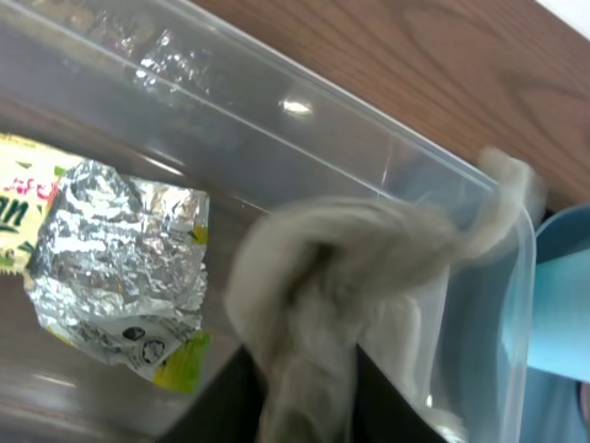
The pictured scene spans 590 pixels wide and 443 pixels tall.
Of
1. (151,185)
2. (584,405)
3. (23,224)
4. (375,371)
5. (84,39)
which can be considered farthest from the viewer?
(584,405)

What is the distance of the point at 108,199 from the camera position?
171 millimetres

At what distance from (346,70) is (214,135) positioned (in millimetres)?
125

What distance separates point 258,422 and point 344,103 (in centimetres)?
9.0

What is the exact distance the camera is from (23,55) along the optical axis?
0.498 ft

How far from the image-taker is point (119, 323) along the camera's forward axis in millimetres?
163

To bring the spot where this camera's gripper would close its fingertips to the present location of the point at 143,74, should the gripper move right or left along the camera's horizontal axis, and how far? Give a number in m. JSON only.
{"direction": "left", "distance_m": 0.052}

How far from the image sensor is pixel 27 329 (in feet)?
0.514

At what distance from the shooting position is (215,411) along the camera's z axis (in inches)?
2.43

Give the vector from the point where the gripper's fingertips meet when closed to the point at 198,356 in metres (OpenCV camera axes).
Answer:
(-0.042, 0.025, 0.080)

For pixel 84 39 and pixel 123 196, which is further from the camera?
pixel 123 196

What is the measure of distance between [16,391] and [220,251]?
0.317 feet

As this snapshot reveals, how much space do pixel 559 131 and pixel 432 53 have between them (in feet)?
0.423

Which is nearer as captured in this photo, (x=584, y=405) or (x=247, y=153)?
(x=247, y=153)

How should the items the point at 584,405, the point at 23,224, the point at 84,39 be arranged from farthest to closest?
the point at 584,405 > the point at 23,224 > the point at 84,39

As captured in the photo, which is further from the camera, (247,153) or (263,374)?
(247,153)

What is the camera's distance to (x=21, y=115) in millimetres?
172

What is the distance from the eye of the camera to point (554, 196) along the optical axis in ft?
0.979

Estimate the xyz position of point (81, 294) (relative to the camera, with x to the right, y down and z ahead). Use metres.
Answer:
(-0.086, 0.029, 0.160)

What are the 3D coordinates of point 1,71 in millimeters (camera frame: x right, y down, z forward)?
(-122, -62, 165)

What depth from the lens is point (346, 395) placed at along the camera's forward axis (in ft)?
0.250

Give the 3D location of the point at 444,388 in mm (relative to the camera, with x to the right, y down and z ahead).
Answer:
(84, 93, 222)

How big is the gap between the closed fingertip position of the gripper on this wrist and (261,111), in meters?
0.083

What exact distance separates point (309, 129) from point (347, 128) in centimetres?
1.4

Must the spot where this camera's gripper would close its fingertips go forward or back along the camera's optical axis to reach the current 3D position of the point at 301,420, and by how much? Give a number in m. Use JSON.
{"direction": "back", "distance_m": 0.020}

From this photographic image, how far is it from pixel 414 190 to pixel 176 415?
137 mm

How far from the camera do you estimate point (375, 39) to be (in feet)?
0.874
